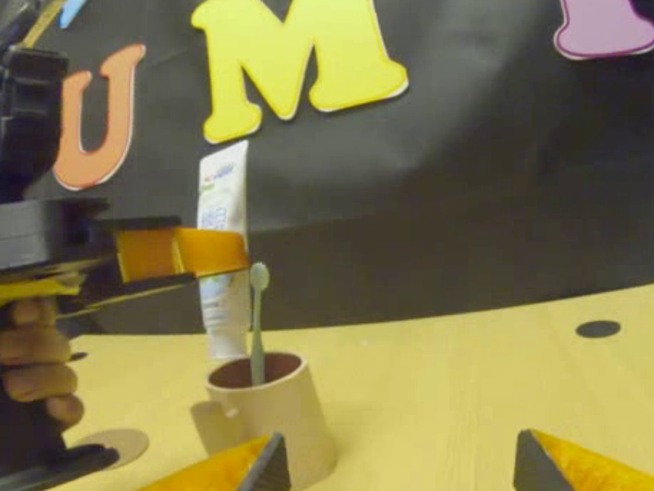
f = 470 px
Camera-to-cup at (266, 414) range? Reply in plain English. 28.7 centimetres or so.
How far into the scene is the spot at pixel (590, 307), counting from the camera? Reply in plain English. Looks like 55.1 centimetres.
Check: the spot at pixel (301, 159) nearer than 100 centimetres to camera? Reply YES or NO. YES
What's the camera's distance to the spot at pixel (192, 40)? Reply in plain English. Close to 75.1 centimetres.
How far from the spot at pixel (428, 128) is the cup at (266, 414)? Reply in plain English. Straight line: 46.8 centimetres.
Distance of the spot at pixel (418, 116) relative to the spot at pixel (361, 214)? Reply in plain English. Somewhere around 17.7 centimetres.
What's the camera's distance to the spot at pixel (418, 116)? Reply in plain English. Looks like 59.6 centimetres.
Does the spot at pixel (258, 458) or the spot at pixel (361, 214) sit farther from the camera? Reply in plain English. The spot at pixel (361, 214), it's more distant.
